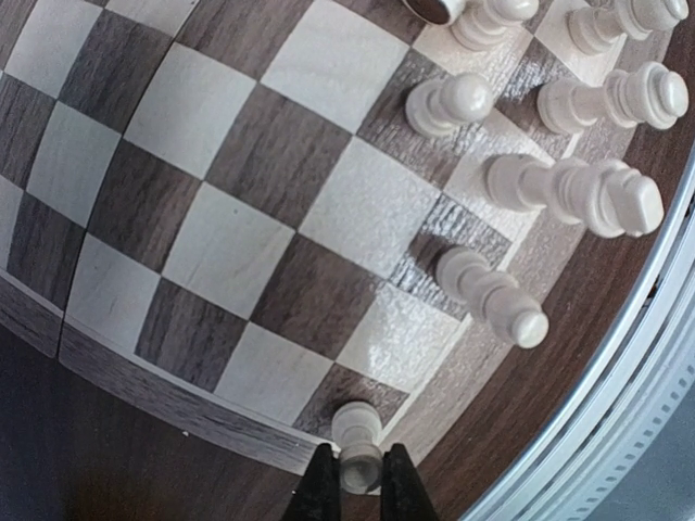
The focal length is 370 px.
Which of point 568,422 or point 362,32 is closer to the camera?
point 362,32

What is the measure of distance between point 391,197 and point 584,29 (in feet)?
0.285

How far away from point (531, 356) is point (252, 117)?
0.149 m

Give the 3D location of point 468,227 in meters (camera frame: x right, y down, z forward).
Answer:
(0.033, -0.013, 0.105)

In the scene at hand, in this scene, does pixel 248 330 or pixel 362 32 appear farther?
pixel 248 330

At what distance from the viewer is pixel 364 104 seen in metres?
0.091

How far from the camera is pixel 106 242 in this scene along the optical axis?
9.1cm

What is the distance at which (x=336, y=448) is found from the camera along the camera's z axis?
0.120m

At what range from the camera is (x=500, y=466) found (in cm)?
17.4

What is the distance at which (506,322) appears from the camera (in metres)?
0.073

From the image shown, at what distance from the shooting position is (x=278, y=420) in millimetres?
116

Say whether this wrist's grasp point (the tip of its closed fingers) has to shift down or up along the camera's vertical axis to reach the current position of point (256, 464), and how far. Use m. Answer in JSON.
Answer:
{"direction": "down", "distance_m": 0.038}

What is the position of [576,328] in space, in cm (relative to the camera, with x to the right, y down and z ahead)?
(10.5, 2.7, 15.3)

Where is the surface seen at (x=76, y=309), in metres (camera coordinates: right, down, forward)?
(-0.092, 0.013, 0.095)

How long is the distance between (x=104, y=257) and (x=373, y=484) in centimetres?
10.0

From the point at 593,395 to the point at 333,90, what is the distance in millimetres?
198

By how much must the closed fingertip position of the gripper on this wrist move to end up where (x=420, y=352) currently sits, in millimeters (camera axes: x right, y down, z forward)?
(19, -27, 22)

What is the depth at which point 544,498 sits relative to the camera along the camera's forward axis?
0.190 meters

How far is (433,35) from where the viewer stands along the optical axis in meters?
0.087

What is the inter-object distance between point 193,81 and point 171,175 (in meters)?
0.026

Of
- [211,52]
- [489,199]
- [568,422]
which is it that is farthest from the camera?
[568,422]

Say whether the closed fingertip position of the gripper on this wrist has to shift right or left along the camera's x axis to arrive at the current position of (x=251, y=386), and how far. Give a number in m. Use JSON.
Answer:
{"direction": "left", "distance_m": 0.035}

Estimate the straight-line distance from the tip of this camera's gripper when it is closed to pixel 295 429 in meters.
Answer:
0.034

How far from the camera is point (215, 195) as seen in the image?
0.305 ft

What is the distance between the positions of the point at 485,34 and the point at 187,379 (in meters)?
0.137

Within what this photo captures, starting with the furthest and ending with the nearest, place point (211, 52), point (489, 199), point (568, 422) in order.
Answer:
1. point (568, 422)
2. point (489, 199)
3. point (211, 52)

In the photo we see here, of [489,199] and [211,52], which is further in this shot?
[489,199]
